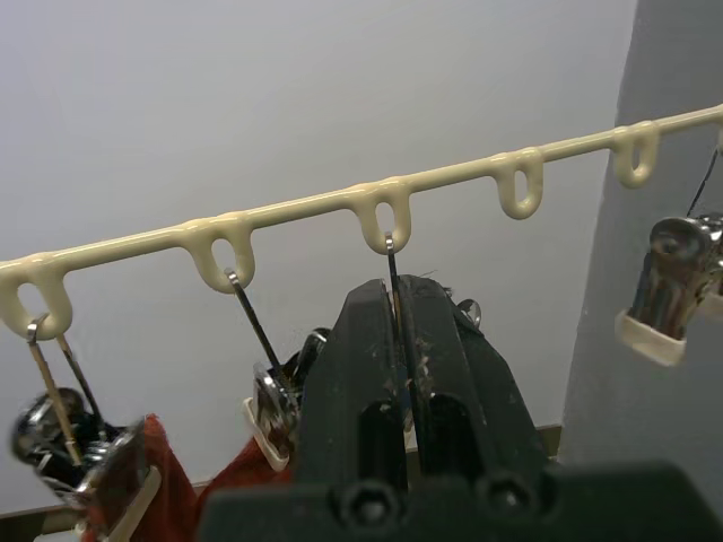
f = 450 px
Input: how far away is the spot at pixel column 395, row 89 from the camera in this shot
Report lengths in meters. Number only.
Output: 0.726
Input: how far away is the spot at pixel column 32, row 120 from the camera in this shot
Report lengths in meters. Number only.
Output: 0.665
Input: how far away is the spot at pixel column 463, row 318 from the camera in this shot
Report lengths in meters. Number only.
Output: 0.082
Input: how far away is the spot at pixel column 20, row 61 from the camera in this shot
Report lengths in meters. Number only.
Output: 0.634
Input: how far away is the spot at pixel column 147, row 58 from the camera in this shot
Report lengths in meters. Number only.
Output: 0.660
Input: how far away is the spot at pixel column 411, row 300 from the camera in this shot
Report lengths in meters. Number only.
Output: 0.086
